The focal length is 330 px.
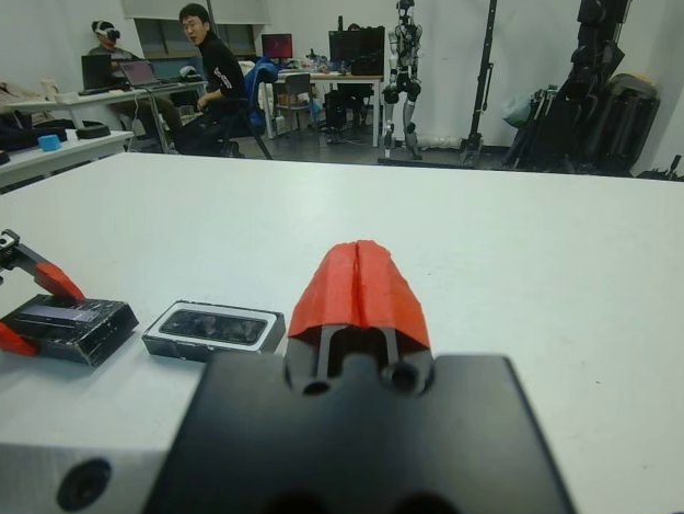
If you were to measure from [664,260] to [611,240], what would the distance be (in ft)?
0.199

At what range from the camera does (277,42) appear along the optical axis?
3.788 m

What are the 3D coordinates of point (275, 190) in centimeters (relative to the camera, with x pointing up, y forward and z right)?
(12.2, 61.8, -12.3)

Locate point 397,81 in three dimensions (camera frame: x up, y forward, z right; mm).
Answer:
(1584, 3060, 510)

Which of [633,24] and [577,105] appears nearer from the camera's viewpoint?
[577,105]

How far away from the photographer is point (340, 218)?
50.1cm

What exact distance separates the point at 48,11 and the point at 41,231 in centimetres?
349.9

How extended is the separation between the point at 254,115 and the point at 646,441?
115.99 inches

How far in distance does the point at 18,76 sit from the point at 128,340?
3.584 metres

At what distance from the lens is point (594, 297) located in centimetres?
32.1

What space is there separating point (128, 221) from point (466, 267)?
0.501 meters

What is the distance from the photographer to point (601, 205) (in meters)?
0.505

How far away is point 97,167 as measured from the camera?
0.787m

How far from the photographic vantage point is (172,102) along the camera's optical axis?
303.4 cm

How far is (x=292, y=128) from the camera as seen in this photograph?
3.955 metres

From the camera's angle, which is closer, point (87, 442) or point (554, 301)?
point (87, 442)

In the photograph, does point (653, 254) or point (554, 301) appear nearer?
point (554, 301)

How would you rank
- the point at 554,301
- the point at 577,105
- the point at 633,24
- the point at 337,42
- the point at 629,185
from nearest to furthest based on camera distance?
1. the point at 554,301
2. the point at 629,185
3. the point at 577,105
4. the point at 633,24
5. the point at 337,42

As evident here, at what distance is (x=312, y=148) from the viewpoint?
11.559 ft

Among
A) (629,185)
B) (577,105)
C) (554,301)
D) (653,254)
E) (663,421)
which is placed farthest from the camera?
(577,105)

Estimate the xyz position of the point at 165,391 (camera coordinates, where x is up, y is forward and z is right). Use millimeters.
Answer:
(-103, 248, -135)

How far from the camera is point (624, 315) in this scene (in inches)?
11.74

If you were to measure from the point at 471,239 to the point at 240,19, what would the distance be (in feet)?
14.632
